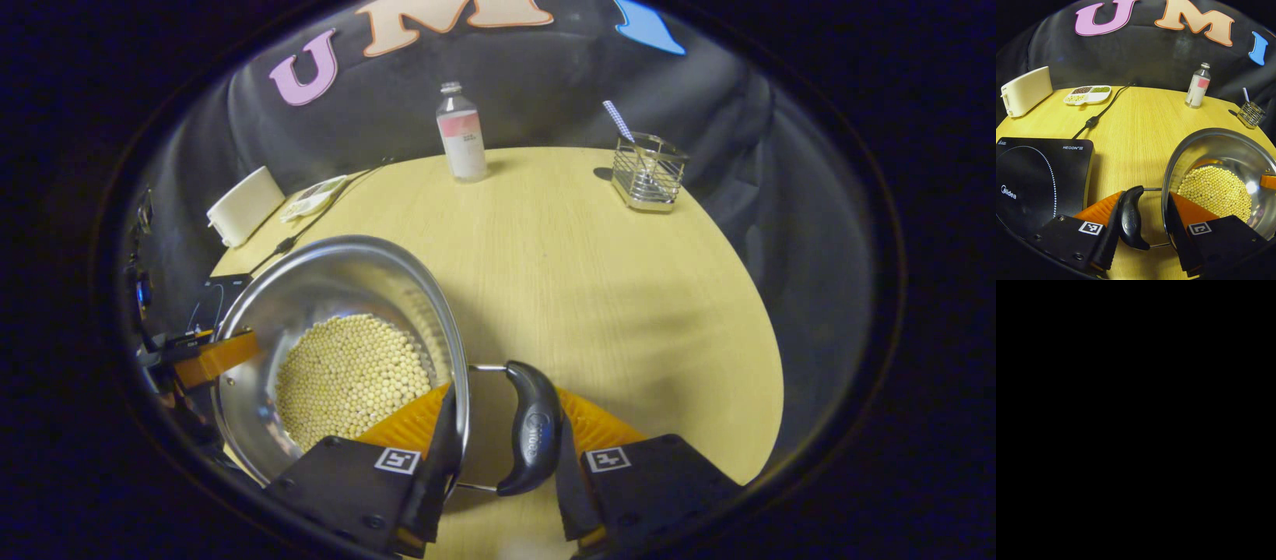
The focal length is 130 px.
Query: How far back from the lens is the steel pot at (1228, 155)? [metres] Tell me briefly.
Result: About 0.19 m.
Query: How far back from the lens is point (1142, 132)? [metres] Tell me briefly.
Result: About 0.27 m.
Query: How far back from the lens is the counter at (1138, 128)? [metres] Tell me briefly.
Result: About 0.28 m.
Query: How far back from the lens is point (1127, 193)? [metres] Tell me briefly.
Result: About 0.12 m.
